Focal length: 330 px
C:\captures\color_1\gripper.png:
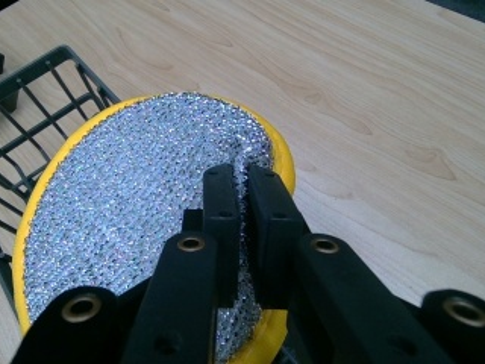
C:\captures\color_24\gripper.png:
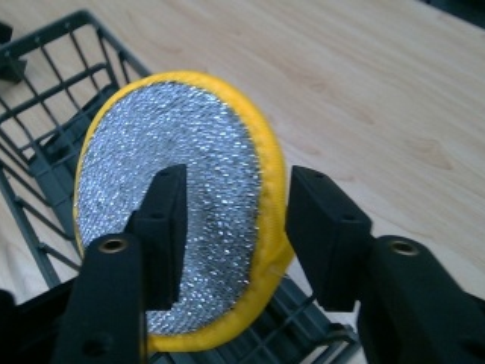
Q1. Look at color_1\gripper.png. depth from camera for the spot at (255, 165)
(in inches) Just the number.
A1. 4.1

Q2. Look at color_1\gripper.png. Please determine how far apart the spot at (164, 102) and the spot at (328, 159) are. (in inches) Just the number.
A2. 6.9

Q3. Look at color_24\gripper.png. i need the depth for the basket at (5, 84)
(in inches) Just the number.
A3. 11.9

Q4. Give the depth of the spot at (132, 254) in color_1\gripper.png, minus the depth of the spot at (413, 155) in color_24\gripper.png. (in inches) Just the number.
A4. -7.0

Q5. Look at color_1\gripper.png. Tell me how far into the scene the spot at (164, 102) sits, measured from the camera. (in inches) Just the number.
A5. 4.8

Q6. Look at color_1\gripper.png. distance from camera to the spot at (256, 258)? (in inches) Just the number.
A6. 3.3

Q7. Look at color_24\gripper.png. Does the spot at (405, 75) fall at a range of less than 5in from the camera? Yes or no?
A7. No.

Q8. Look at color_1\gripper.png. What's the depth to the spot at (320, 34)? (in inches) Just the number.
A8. 13.3

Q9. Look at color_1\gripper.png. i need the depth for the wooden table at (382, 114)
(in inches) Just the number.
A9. 11.3

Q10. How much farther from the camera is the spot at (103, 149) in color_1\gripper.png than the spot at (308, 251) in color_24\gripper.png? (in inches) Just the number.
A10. 1.1

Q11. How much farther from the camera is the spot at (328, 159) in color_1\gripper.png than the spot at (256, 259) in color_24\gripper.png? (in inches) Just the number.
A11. 6.0

